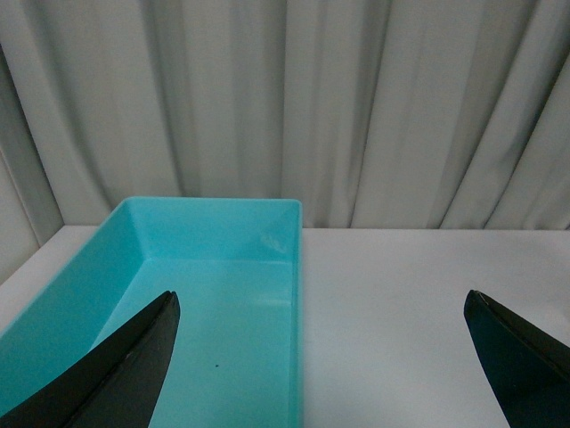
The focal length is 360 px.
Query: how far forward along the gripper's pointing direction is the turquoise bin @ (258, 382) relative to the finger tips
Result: Something like 15.1 centimetres.
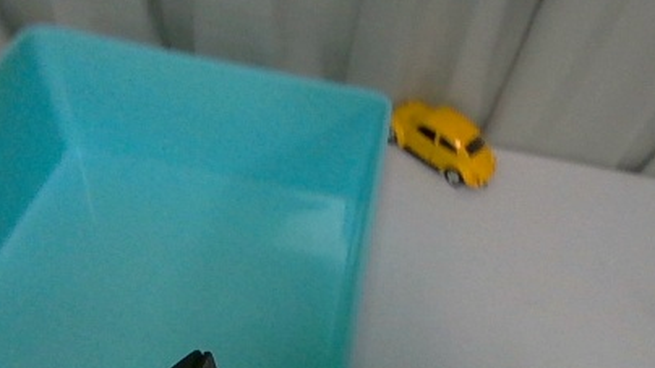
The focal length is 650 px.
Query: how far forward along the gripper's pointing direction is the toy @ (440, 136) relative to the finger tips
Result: Something like 40.7 centimetres.
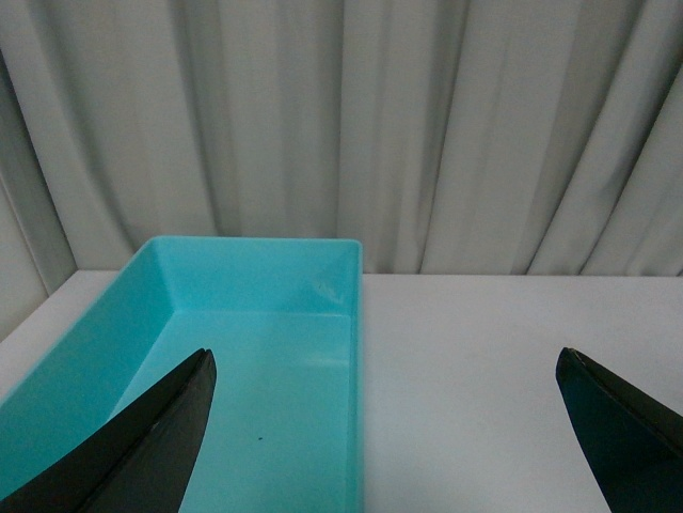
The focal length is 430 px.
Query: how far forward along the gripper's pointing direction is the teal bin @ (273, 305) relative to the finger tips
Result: Something like 35.1 centimetres.
